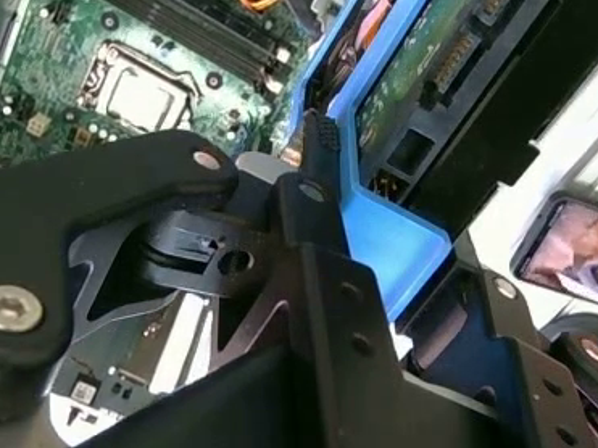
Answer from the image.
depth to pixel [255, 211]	0.114m
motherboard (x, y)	[121, 50]
